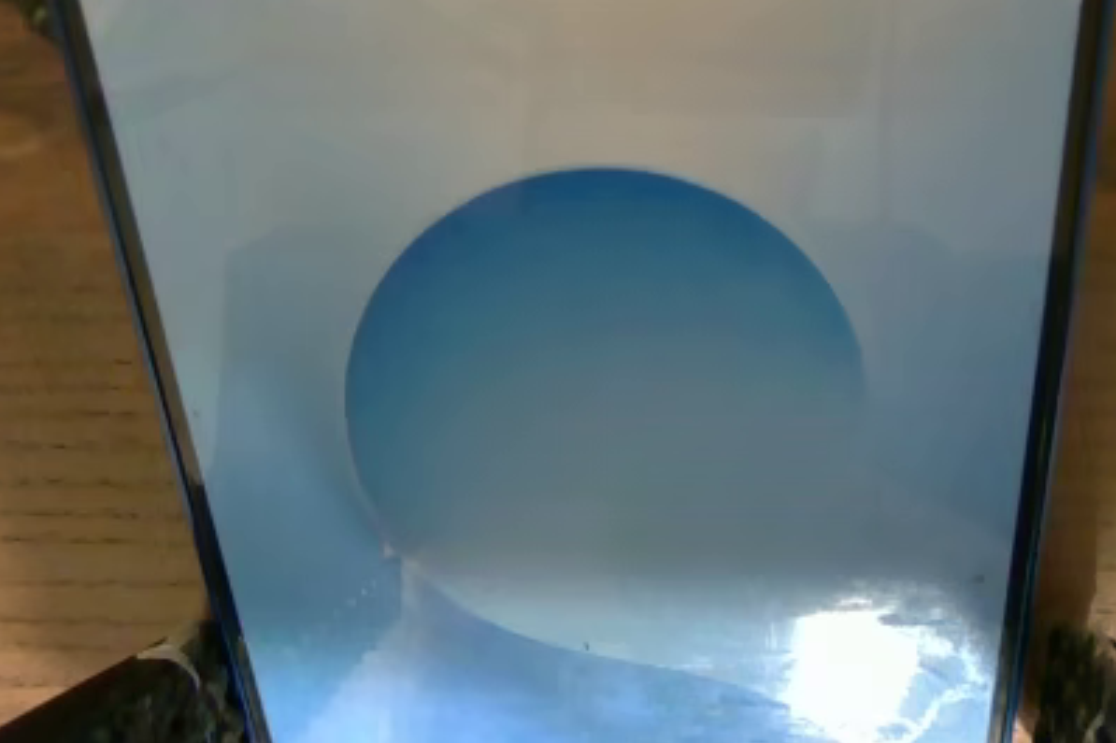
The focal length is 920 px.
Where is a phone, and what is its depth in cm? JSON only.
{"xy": [587, 138], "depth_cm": 7.1}
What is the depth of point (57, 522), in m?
0.090
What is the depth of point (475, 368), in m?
0.078
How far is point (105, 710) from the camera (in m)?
0.074
